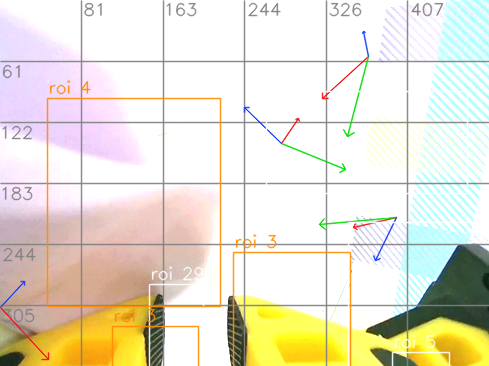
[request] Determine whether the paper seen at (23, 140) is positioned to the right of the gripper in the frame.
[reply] no
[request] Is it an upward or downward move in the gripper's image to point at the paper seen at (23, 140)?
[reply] up
